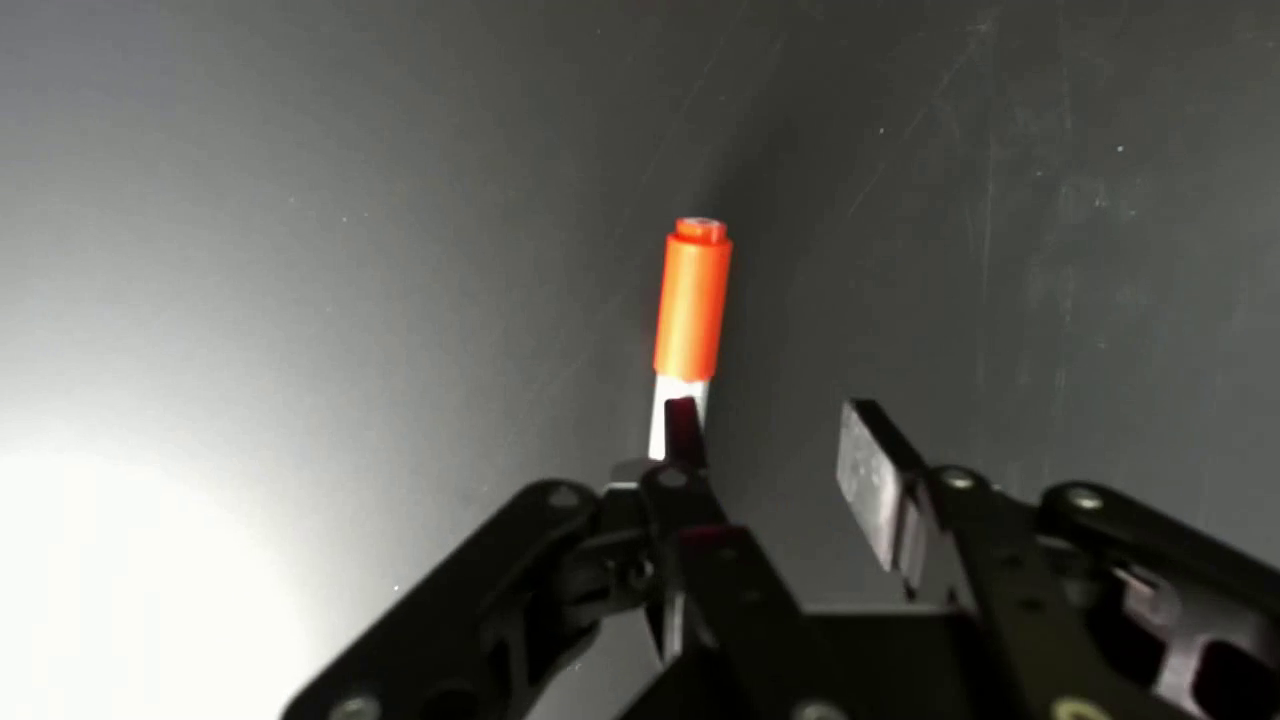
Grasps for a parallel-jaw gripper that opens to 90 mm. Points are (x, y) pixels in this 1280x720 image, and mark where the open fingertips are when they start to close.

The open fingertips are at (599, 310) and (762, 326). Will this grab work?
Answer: Yes

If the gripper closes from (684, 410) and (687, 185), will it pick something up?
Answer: Yes

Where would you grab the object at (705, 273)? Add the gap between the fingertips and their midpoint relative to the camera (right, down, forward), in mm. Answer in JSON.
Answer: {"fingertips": [[620, 315], [743, 316]], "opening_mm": 42, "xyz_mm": [13, -16, 241]}

